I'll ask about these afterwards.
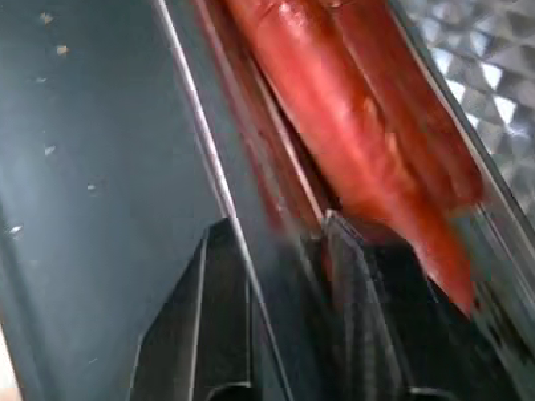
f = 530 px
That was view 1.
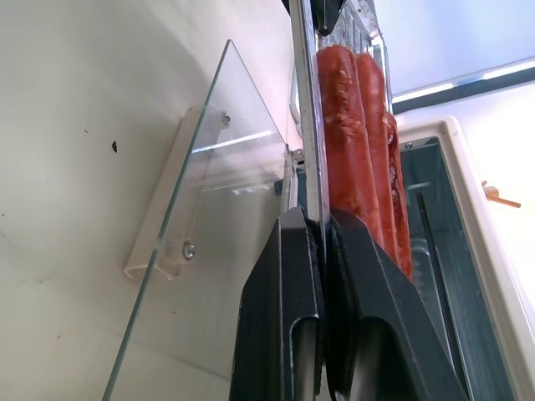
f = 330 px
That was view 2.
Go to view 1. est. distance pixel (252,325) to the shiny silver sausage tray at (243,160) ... 3.6 centimetres.
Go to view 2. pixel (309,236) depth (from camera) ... 7.5 centimetres.
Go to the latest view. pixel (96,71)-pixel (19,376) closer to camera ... Pixel (19,376).
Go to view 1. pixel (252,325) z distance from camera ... 6.9 centimetres.
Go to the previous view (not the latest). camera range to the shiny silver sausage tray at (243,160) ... 9.6 centimetres.
